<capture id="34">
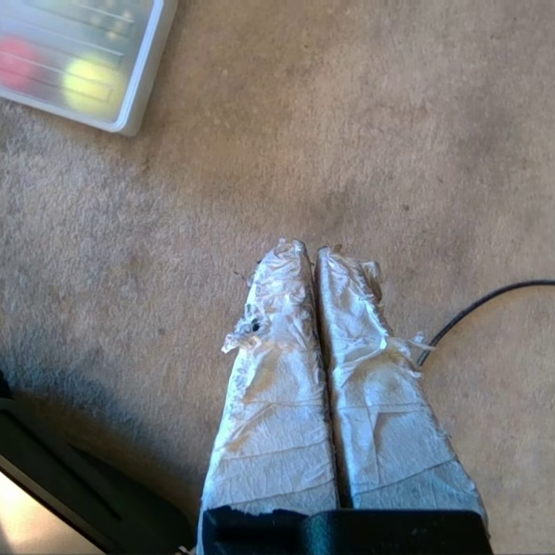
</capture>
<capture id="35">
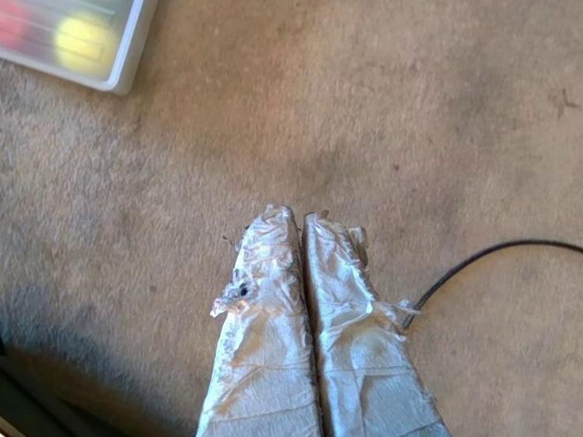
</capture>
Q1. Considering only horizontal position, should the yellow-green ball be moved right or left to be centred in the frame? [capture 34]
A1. Right

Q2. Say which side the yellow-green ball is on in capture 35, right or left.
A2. Left

